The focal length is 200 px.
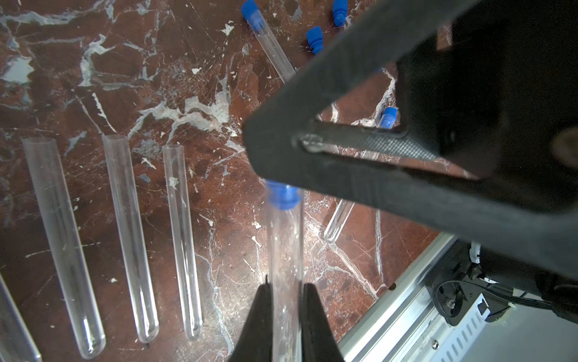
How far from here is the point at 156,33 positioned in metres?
0.174

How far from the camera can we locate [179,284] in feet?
0.562

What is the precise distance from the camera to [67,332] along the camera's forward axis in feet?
0.486

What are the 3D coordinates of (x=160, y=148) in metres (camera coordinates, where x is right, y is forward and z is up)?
(-0.107, 0.171, 0.025)

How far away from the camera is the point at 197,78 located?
0.600 feet

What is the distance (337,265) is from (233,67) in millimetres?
214

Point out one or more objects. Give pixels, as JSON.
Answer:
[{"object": "held test tube", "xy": [285, 244]}]

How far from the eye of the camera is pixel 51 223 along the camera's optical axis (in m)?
0.147

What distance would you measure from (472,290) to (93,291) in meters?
0.404

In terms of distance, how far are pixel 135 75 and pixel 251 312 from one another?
7.62 inches

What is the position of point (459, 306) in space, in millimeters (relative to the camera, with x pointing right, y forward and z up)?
(214, 252, -147)

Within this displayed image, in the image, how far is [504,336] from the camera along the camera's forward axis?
0.294m

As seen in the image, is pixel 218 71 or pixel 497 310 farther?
pixel 497 310

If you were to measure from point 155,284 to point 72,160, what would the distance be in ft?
0.359

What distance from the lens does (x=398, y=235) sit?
24.5 cm

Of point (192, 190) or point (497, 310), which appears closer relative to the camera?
point (192, 190)

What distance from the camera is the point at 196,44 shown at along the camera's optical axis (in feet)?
0.602

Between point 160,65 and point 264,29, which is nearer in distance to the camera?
point 160,65
